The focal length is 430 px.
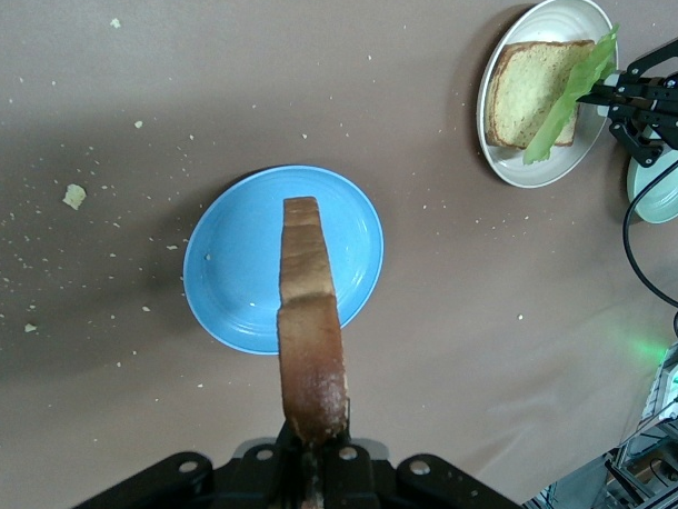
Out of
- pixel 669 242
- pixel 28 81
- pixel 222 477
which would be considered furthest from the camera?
pixel 669 242

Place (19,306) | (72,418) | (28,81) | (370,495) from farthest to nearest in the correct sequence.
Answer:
(72,418)
(19,306)
(28,81)
(370,495)

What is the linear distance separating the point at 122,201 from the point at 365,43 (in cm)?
24.8

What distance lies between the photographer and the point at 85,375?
1.307 feet

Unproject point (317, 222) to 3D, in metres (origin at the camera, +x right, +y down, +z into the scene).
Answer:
(-0.009, -0.013, 0.176)

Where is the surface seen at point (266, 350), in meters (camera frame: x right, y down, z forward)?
(-0.075, 0.099, 0.445)

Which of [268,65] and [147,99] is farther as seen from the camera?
[268,65]

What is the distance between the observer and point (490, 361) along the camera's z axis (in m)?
0.646

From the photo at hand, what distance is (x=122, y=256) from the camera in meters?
0.370

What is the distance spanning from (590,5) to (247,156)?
38.7 centimetres

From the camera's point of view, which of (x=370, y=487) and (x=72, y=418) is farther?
(x=72, y=418)

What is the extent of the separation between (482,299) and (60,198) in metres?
0.491

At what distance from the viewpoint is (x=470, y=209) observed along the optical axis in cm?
51.1

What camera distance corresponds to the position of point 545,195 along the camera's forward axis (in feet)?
1.811

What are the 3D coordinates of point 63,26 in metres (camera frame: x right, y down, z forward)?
(-0.187, -0.156, 0.295)

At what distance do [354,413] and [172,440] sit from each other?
0.224 meters

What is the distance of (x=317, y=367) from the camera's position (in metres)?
0.120

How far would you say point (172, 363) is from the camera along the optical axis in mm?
431

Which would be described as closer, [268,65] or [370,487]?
[370,487]

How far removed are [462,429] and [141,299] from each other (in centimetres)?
53.7

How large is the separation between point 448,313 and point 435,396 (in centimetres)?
14.0

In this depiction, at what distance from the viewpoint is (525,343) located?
26.08 inches

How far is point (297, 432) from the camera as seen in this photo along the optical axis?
0.127m
